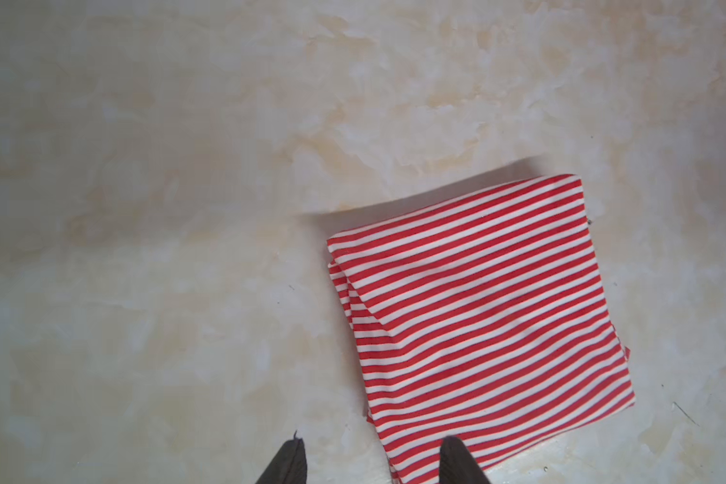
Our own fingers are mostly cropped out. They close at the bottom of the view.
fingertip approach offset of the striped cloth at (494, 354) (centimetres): 13.7
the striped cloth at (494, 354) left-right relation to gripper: right
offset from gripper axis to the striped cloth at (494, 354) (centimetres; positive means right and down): (10.1, 7.4)
